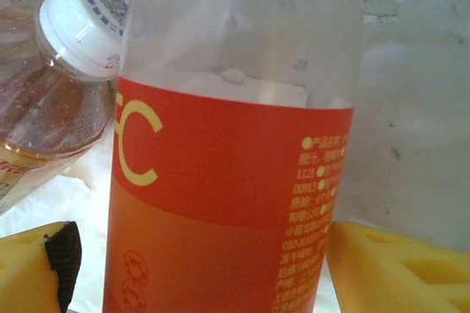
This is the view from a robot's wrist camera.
The orange-labelled NFC bottle at x=227, y=185: how far above or below the gripper axis, as the wrist camera sees it? No need to be exact. Spell it out. Up by thirty-four millimetres.
